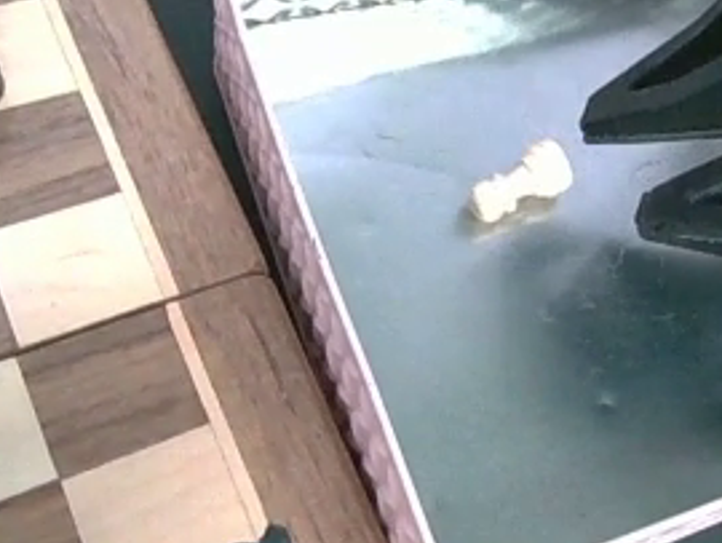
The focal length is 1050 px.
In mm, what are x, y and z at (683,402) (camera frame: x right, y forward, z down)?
(84, 267, 35)

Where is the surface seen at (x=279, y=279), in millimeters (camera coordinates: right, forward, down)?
(-20, 274, 2)

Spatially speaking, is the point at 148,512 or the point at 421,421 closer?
the point at 148,512

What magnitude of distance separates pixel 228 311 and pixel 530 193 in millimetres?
92

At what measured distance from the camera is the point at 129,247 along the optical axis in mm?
245

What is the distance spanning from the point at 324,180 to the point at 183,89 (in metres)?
0.043

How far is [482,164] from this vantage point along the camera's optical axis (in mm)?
291

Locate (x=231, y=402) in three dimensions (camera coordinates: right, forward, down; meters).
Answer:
(-0.027, 0.233, 0.028)

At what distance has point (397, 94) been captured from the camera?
298 mm

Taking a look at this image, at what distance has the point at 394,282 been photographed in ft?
0.894

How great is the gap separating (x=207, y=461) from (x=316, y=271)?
0.045 meters

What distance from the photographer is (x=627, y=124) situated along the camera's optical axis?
239mm

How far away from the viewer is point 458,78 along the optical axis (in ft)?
0.992

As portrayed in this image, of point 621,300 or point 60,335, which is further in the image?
point 621,300

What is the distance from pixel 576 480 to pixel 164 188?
12.0 cm

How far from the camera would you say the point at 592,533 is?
0.818 feet

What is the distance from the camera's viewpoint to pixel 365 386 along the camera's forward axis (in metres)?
0.213

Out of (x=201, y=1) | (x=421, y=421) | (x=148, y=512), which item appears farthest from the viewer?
(x=201, y=1)

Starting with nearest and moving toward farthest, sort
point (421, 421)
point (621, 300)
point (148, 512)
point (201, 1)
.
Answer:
point (148, 512), point (421, 421), point (621, 300), point (201, 1)

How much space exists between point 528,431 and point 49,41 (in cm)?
14.9

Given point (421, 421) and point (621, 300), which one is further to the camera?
point (621, 300)

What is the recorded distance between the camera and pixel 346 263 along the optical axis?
0.898ft

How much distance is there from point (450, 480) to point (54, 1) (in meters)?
0.152
